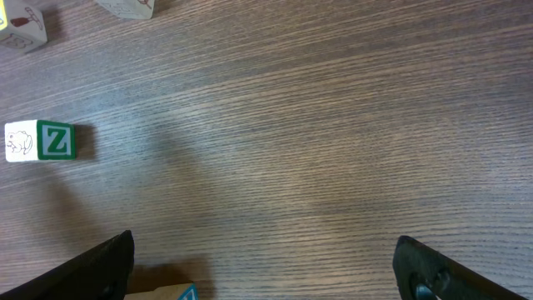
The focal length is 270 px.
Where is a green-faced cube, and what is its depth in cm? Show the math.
Position in the image: (39, 140)
Edges: (39, 120), (40, 160)
Size in pixels = √((40 − 39)² + (160 − 120)²) = 40 px
Real size ≈ 2.9 cm
Depth = focal length × real size ÷ size in pixels = 270 × 2.9 ÷ 40 = 19.6 cm
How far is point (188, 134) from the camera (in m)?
0.199
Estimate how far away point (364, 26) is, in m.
0.174
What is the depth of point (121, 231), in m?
0.209
